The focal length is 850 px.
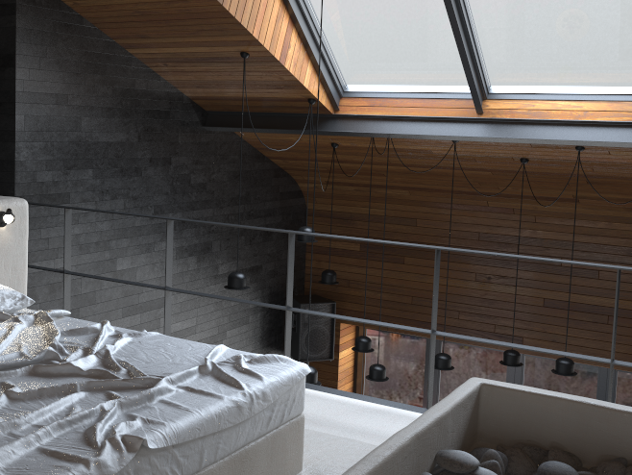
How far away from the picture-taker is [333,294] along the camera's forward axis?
10264mm

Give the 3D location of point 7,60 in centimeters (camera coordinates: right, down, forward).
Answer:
(-227, -130, 607)

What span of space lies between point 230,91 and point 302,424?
4.75 metres

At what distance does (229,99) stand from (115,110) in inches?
45.9

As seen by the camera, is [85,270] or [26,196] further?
[85,270]

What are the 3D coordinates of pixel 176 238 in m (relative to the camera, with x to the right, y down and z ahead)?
(-1.33, 0.01, 8.01)

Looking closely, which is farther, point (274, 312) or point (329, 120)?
point (274, 312)

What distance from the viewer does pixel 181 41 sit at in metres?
6.70

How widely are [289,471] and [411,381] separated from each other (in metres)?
7.30

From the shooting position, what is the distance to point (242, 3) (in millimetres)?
6142

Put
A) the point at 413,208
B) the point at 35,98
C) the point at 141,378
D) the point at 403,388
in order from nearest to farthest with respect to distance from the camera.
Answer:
the point at 141,378, the point at 35,98, the point at 413,208, the point at 403,388

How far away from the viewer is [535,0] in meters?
6.15

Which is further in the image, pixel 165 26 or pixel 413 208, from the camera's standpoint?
pixel 413 208

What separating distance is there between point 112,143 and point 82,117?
433mm

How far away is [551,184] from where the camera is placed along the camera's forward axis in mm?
8260

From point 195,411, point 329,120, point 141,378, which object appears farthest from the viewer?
point 329,120

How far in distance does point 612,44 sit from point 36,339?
4.68 m

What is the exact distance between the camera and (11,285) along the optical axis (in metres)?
4.49

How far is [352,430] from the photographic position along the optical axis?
4454 mm

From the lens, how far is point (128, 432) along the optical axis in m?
2.51

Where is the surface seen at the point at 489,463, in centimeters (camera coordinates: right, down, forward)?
(60, 79, 308)

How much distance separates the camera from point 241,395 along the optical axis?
294 cm

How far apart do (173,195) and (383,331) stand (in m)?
3.72
